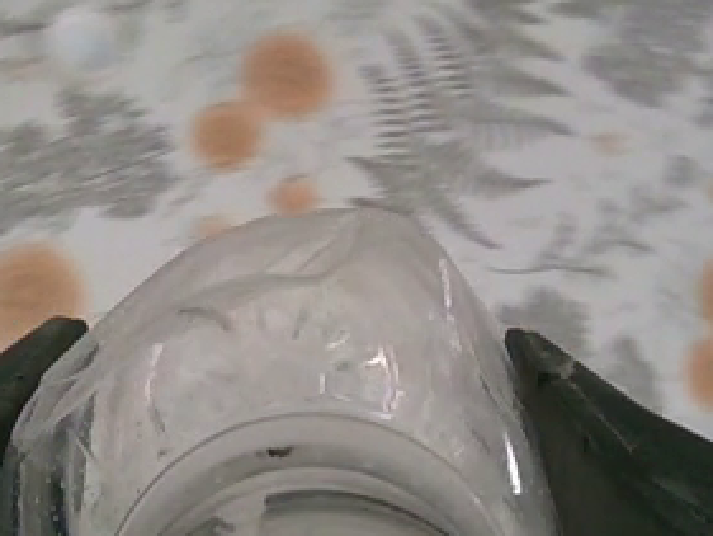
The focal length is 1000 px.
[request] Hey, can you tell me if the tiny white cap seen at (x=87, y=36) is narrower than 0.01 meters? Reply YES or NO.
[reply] NO
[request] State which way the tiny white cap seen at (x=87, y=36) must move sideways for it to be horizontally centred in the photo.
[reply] right
